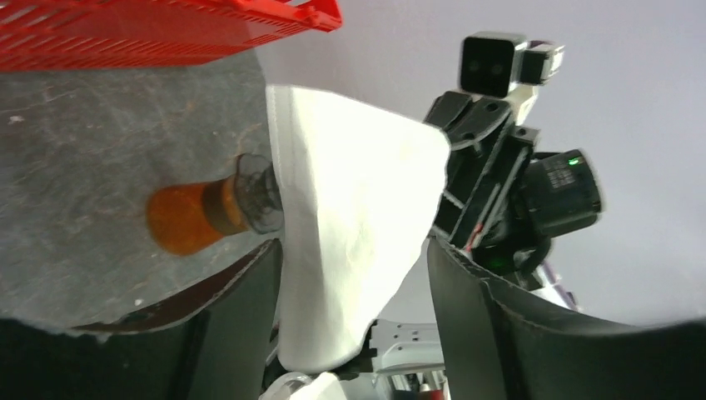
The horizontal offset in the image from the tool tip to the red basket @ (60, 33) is twenty-one centimetres left.
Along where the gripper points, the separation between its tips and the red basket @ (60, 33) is eighteen centimetres.
